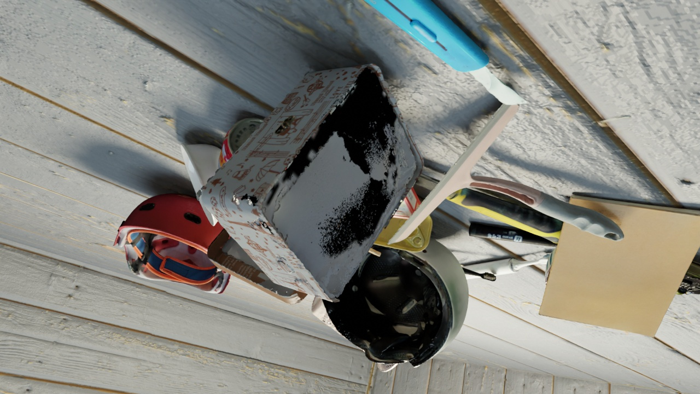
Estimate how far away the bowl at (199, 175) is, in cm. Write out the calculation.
Edge pixels: (212, 145), (212, 224)
Physical span across the view ≈ 10.9 cm
Span in the image = 224 − 145 = 79 px
Focal length ≈ 500 px
Distance = focal length × physical span / span in the image = 500 × 10.9 / 79 = 69.0 cm
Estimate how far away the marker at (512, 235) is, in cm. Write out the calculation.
Edge pixels: (468, 232), (556, 244)
Physical span across the view ≈ 13.1 cm
Span in the image = √((556 − 468)² + (244 − 232)²) = 89 px
Distance = focal length × physical span / span in the image = 500 × 13.1 / 89 = 73.6 cm
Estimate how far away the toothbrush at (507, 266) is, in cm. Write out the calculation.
Edge pixels: (465, 274), (548, 260)
Physical span across the view ≈ 14.8 cm
Span in the image = √((548 − 465)² + (274 − 260)²) = 84 px
Distance = focal length × physical span / span in the image = 500 × 14.8 / 84 = 88.1 cm
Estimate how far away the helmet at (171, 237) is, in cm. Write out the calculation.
Edge pixels: (118, 228), (223, 228)
Physical span across the view ≈ 19.4 cm
Span in the image = 223 − 118 = 105 px
Distance = focal length × physical span / span in the image = 500 × 19.4 / 105 = 92.4 cm
